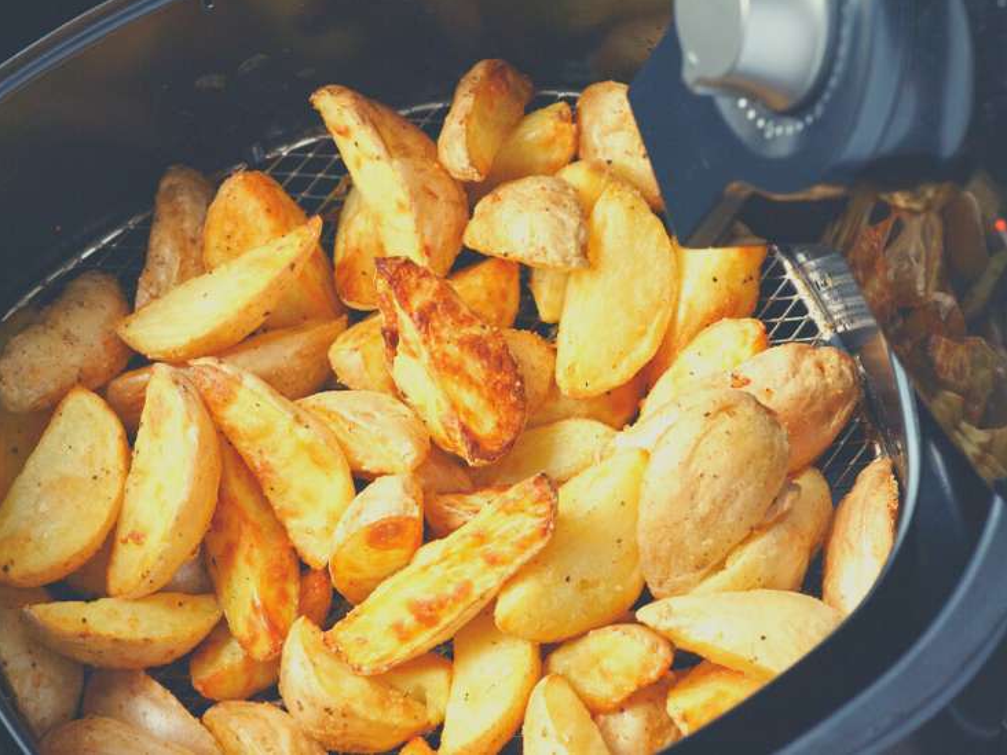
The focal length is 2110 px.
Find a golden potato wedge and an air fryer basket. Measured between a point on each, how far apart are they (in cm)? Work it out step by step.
Golden potato wedge: pixel (446, 581), depth ≈ 45.1 cm
Air fryer basket: pixel (251, 107), depth ≈ 54.3 cm
Offset across the image ≈ 12.1 cm
Depth offset = 54.3 − 45.1 = 9.2 cm
Straight-line distance = √(offset across the image² + depth offset²) = √(12.1² + 9.2²) = 15.2 cm
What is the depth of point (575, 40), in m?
0.54
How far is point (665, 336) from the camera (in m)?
0.50
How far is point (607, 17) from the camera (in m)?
0.53
